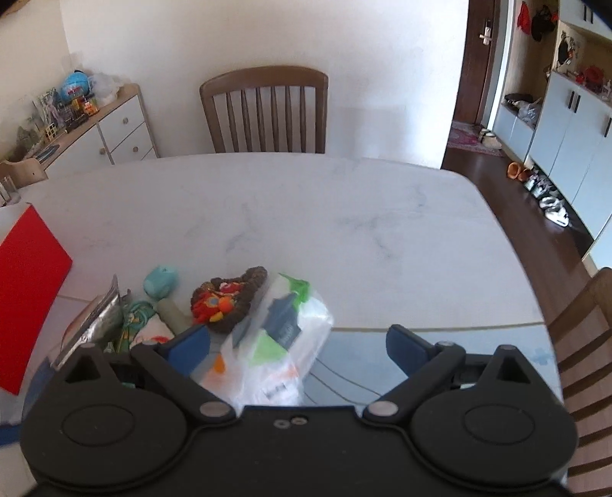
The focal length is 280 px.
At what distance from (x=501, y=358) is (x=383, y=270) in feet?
0.70

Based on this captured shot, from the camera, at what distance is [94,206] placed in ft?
1.27

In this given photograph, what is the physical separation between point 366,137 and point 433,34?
0.53 meters

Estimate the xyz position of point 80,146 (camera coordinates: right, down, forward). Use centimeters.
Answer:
(-70.7, -36.7, 65.5)

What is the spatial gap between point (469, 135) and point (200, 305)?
2823 millimetres

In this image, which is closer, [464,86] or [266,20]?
[266,20]

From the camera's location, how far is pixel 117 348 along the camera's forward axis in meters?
0.19

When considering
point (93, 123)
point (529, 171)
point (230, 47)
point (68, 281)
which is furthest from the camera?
point (529, 171)

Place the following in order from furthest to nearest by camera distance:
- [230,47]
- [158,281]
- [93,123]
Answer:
[230,47]
[93,123]
[158,281]

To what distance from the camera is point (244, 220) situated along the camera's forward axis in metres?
0.34

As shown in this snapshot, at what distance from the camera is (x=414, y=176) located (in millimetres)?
385

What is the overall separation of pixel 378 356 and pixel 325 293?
78 millimetres

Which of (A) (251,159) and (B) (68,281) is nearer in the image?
(B) (68,281)

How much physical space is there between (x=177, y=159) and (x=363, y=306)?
40.7cm

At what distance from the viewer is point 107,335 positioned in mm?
193

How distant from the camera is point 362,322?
24.2 cm

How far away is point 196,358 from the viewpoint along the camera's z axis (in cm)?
10.9

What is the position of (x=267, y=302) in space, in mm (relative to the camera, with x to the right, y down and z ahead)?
(-23, 30, 201)

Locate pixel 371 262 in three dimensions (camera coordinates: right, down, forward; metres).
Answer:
(0.072, 0.001, 0.286)

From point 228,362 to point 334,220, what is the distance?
8.34 inches

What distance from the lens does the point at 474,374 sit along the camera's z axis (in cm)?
7.2

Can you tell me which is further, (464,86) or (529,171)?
(464,86)

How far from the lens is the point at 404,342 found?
111 mm
